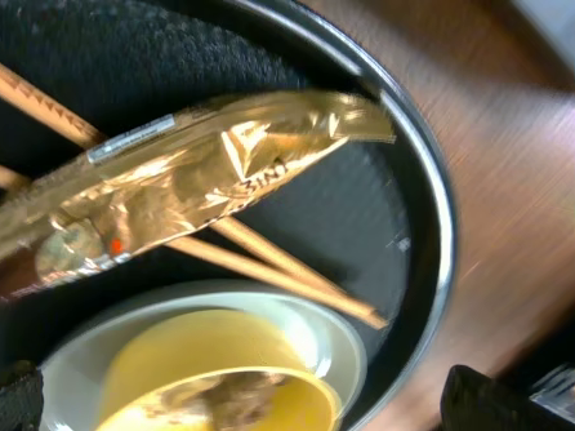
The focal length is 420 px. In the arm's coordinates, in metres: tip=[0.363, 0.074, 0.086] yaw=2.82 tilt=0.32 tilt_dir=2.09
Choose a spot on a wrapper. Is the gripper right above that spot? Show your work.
Wrapper: pixel (170, 176)
Going straight down, the gripper lands at: (196, 224)
Offset right in the image ≈ -0.007 m
Offset up in the image ≈ 0.019 m
Image right, in the arm's axes = (cos(yaw), sin(yaw)) = (cos(2.82), sin(2.82)) = (-0.949, 0.316)
Image up, in the arm's axes = (-sin(yaw), cos(yaw)) = (-0.316, -0.949)
Move = offset right × image right + offset up × image up = -0.007 × (-0.949, 0.316) + 0.019 × (-0.316, -0.949) = (0.001, -0.020) m
Target = tip + move = (0.363, 0.074) + (0.001, -0.020) = (0.364, 0.054) m
Length of the move = √(0.001² + (-0.020)²) = 0.02002 m
Lined up (within 0.02 m)? 0.02002 ≥ 0.02, so no
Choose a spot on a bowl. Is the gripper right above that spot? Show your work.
Bowl: pixel (210, 342)
Going straight down, the gripper lands at: (196, 224)
Offset right in the image ≈ 0.002 m
Offset up in the image ≈ -0.056 m
Image right, in the arm's axes = (cos(yaw), sin(yaw)) = (cos(2.82), sin(2.82)) = (-0.949, 0.316)
Image up, in the arm's axes = (-sin(yaw), cos(yaw)) = (-0.316, -0.949)
Move = offset right × image right + offset up × image up = 0.002 × (-0.949, 0.316) + (-0.056) × (-0.316, -0.949) = (0.016, 0.054) m
Target = tip + move = (0.363, 0.074) + (0.016, 0.054) = (0.379, 0.128) m
Length of the move = √(0.016² + 0.054²) = 0.056 m
Lined up (within 0.02 m)? 0.056 ≥ 0.02, so no
